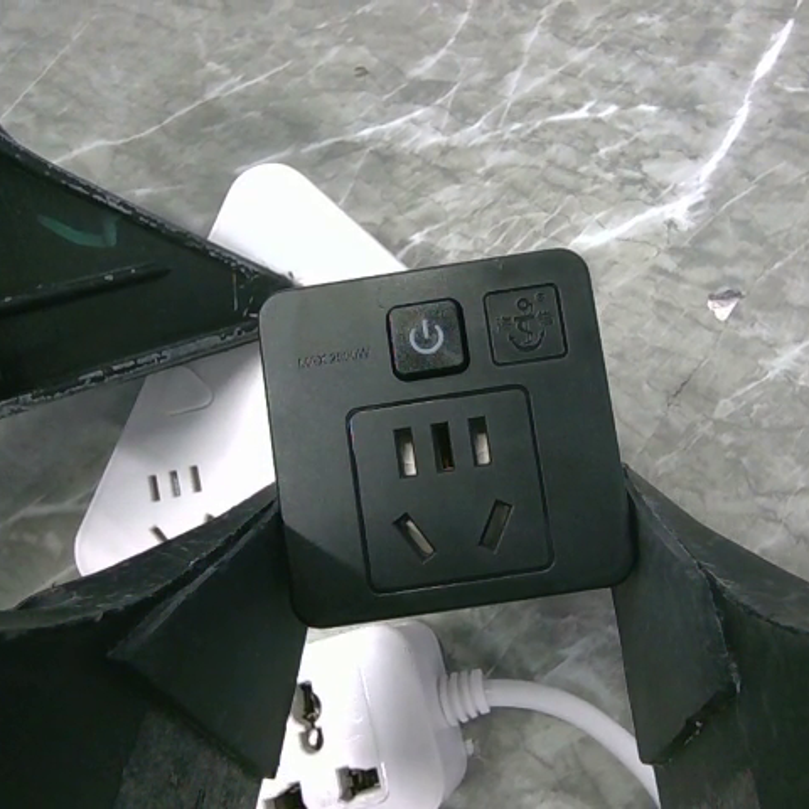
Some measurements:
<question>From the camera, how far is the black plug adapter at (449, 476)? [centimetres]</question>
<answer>11.2</answer>
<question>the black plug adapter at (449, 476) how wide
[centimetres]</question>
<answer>5.8</answer>
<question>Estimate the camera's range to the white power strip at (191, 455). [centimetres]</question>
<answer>18.9</answer>
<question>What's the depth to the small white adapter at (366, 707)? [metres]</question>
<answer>0.168</answer>
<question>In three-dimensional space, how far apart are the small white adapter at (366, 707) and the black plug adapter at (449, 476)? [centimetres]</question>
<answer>8.9</answer>
